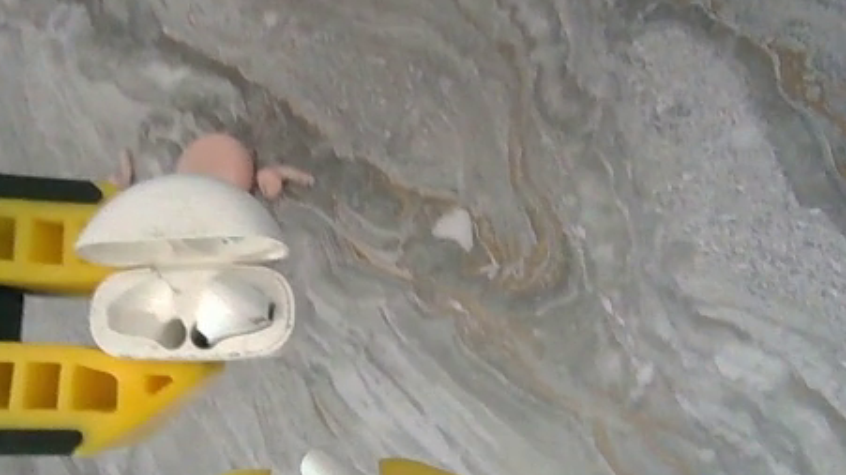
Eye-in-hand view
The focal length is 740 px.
Which side of the image centre has room free of the earbud at pixel (233, 310), left or right?
Answer:
right
Which vertical edge of the frame is the closest one to the earbud at pixel (233, 310), right or left?
Answer:
left
